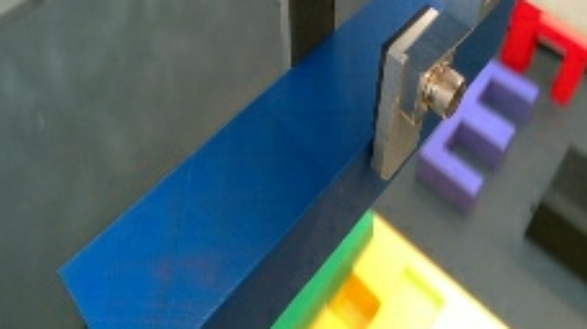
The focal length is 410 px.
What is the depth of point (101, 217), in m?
0.386
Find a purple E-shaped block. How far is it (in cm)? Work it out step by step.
Location: (485, 124)
Edges: (438, 191), (512, 73)
Apparent size = sqrt((512 - 438)^2 + (191 - 73)^2) = 139 px
Actual size ≈ 15.5 cm
Distance = focal length * actual size / apparent size = 410 * 15.5 / 139 = 45.7 cm
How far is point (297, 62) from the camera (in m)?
0.165
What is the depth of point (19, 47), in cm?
35.3
